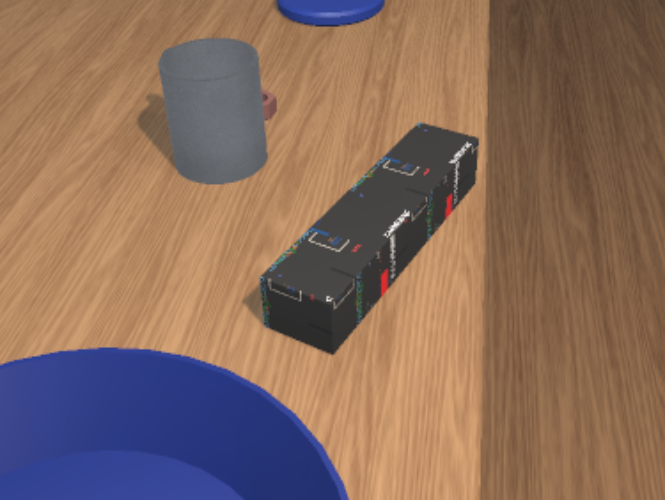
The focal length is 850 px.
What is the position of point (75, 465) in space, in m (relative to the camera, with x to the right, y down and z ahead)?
(-0.120, 0.100, 0.403)

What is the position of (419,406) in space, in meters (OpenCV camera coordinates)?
(0.044, 0.078, 0.428)

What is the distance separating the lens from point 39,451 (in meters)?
0.406

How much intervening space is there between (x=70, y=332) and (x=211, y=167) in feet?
0.520

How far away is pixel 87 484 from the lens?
0.395 meters

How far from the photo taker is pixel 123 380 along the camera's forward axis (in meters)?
0.404

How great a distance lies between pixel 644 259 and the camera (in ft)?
5.182

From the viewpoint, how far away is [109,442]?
409mm

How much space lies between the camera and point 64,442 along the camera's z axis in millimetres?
407

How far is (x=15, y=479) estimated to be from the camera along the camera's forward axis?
0.399 m

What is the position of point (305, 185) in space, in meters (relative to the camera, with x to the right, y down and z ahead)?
(-0.018, -0.045, 0.586)

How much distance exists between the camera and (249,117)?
1.876ft

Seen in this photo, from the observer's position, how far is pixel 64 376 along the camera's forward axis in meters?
0.404
